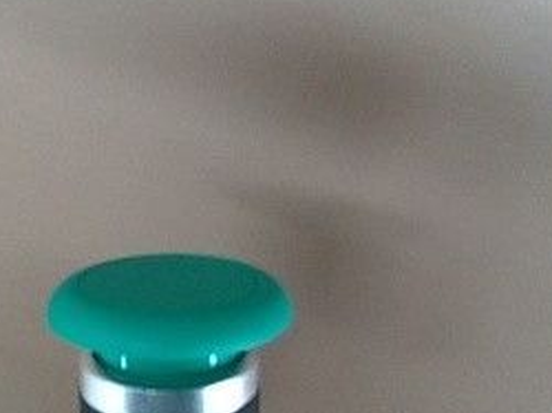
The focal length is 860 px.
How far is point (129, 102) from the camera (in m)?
0.259
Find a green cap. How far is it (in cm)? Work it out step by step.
Pixel: (168, 321)
Endpoints: (49, 321), (290, 321)
Size in pixels = 290 - 49 = 241 px
Physical size ≈ 3.9 cm
Distance from the camera = focal length * physical size / size in pixels = 860 * 3.9 / 241 = 13.9 cm
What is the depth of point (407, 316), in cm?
26.4
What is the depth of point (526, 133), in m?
0.242
